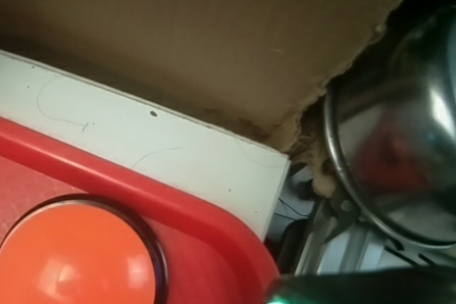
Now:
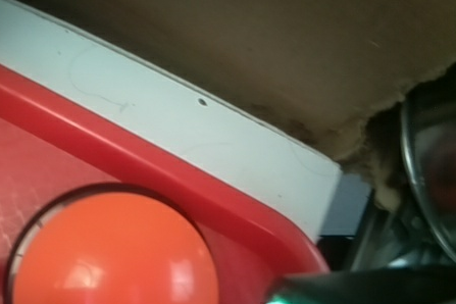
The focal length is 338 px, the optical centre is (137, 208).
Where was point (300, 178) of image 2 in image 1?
[248, 172]
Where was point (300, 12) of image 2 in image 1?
[212, 32]
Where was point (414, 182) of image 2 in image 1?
[339, 168]
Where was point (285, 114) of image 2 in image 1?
[232, 115]
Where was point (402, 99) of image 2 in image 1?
[322, 93]
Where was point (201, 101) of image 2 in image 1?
[152, 113]
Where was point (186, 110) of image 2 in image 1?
[139, 123]
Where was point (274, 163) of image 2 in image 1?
[223, 161]
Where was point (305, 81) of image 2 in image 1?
[238, 86]
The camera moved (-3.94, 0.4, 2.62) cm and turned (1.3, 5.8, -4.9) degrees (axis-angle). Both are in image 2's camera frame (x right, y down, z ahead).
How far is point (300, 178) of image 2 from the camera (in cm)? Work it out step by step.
In image 1: (248, 172)
Lens distortion: small
Without the rotation = (248, 172) rotated by (-1.3, -5.8, 4.9) degrees = (213, 189)
Shift in x = 213 - 300 = -87 px
Pixels from centre = 213 - 137 = 76 px
Depth = (focal length * move right - pixels from centre * move ahead) / shift = (338 * (-3.94) - 76 * 2.62) / (-87) = (-1331.72 - 199.12) / (-87) = -1530.84 / (-87) = 17.6 cm
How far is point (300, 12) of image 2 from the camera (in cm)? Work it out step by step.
In image 1: (212, 32)
Lens distortion: too large to triangulate
Depth by eye: about 12.7 cm
